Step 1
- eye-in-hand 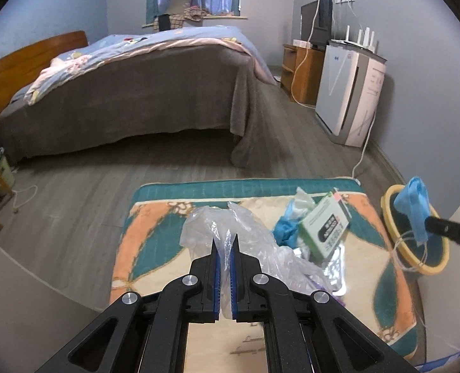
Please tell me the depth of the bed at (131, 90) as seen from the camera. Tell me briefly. Around 655 mm.
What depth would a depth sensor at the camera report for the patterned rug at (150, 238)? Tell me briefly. About 306 mm.
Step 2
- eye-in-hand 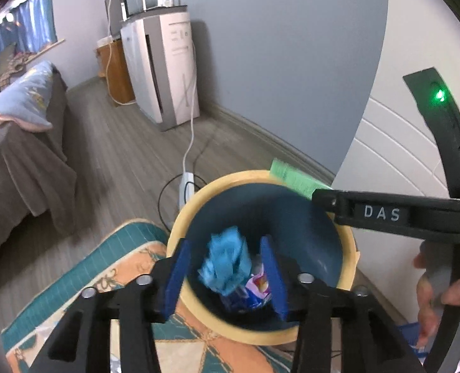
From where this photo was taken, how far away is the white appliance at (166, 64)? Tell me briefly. Estimated at 687 mm.
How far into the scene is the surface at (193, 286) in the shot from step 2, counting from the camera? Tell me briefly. About 219 mm.
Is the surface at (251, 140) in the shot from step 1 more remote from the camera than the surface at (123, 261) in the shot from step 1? Yes.
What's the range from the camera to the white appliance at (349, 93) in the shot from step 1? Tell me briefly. I'd say 806 mm.
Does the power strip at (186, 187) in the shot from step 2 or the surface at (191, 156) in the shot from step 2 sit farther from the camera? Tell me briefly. It would be the surface at (191, 156) in the shot from step 2.
